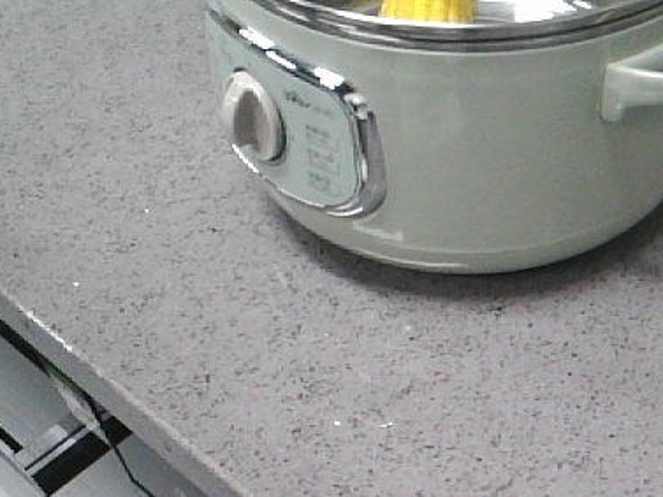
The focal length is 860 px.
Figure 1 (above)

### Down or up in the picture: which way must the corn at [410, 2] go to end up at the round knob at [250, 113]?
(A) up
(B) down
(B) down

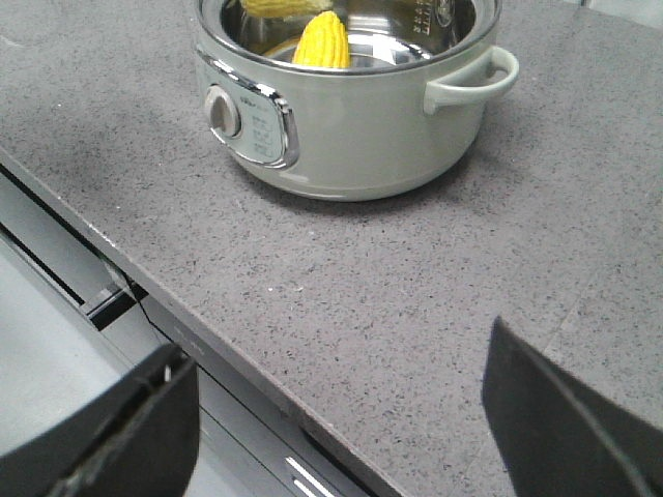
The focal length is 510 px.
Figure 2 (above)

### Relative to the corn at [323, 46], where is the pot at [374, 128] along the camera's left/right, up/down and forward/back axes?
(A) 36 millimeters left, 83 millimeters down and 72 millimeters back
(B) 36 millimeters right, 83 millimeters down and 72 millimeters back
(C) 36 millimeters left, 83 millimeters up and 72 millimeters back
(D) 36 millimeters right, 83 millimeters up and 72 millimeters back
(B) 36 millimeters right, 83 millimeters down and 72 millimeters back

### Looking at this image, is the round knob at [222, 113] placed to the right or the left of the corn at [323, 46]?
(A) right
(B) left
(B) left

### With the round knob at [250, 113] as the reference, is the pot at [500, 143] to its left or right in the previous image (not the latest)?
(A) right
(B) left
(A) right

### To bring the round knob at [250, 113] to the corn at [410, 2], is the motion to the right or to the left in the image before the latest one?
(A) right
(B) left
(A) right

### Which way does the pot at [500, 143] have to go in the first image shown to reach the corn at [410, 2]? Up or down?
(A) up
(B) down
(A) up

